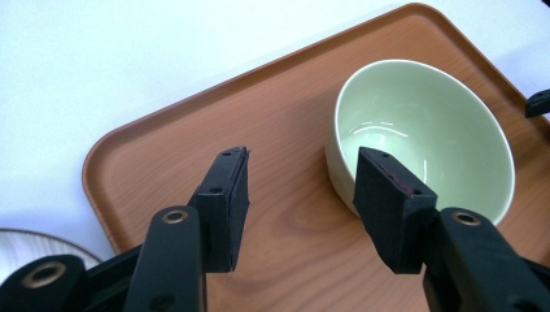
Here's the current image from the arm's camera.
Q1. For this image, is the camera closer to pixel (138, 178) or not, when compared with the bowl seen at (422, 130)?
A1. yes

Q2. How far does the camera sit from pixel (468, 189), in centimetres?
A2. Roughly 19.4 cm.

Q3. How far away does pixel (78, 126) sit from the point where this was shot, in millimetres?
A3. Approximately 198 mm.

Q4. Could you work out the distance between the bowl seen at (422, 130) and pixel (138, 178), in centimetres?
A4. Around 21.7 cm.

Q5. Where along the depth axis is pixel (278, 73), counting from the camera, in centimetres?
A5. Maybe 24.8 cm.

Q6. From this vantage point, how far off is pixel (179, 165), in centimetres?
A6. I'd say 20.1 cm.

